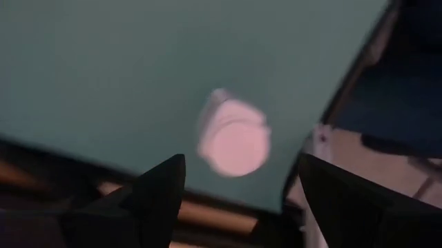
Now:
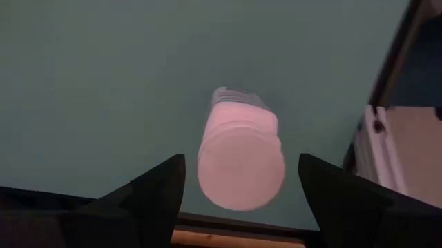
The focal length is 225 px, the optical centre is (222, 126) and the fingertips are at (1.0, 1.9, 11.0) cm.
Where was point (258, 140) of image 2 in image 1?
[249, 129]
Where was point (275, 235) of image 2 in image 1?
[239, 210]
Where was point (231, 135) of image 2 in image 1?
[235, 122]
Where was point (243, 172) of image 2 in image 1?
[240, 148]
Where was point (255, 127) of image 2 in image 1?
[247, 120]
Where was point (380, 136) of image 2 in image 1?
[322, 145]
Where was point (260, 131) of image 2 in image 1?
[251, 122]
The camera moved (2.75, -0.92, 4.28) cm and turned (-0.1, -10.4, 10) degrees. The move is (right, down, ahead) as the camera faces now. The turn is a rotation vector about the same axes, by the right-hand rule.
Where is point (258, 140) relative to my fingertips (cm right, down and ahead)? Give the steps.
In image 1: (249, 129)
Lens distortion: small
With the camera's turn undone = (249, 129) rotated by (0.1, 10.4, -10) degrees = (292, 120)
Parallax in x = 292 - 258 = 34 px
Pixels from centre = 292 - 222 = 70 px
Depth = (focal length · move right - pixels from centre · move ahead) / parallax = (225 · 2.75 - 70 · 4.28) / 34 = (618.75 - 299.6) / 34 = 319.15 / 34 = 9.4 cm
Right of the camera = (x - centre x) · depth / focal length = (258 - 222) · 9.4 / 225 = 1.5 cm
Down from the camera = (y - centre y) · depth / focal length = (140 - 126) · 9.4 / 225 = 0.6 cm
Offset = (right, down, depth) - fingertips = (1.5, 0.6, 9.4) - (1.0, 1.9, 11.0) = (0.5, -1.3, -1.6) cm
If I closed now, would that point be between the fingertips? maybe
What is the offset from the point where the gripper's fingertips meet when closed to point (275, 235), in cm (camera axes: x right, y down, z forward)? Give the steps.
In image 1: (239, 210)
Lens distortion: small
With the camera's turn undone = (239, 210) rotated by (0.1, 10.4, -10) degrees = (296, 205)
Parallax in y = 205 - 235 = -30 px
Pixels from centre = 205 - 126 = 79 px
Depth = (focal length · move down - pixels from centre · move ahead) / parallax = (225 · (-0.92) - 79 · 4.28) / (-30) = (-207 - 338.12) / (-30) = -545.12 / (-30) = 18.2 cm
Right of the camera ≈ 4.3 cm
Down from the camera ≈ 9.0 cm
Offset = (right, down, depth) - fingertips = (4.3, 9.0, 18.2) - (1.0, 1.9, 11.0) = (3.3, 7.1, 7.2) cm
If I closed now, would that point be between the fingertips? no
